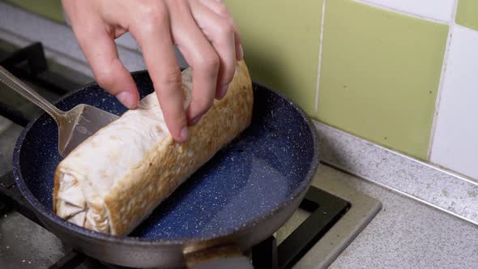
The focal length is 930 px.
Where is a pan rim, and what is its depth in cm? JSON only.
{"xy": [159, 241], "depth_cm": 62.7}
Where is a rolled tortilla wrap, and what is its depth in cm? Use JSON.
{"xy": [144, 160], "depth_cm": 69.4}
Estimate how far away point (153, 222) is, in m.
0.73
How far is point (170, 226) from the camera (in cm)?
72.8
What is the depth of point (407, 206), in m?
0.80
